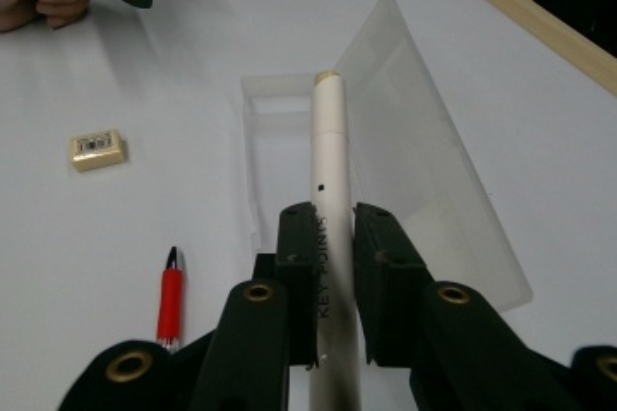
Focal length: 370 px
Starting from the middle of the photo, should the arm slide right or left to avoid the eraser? Right.
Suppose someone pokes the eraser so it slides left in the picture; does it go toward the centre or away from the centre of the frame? Away from the centre.
